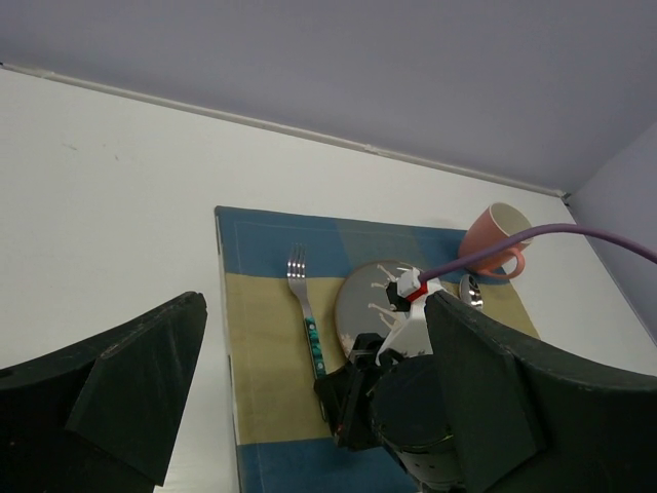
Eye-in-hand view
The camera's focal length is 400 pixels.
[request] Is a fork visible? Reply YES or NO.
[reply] YES
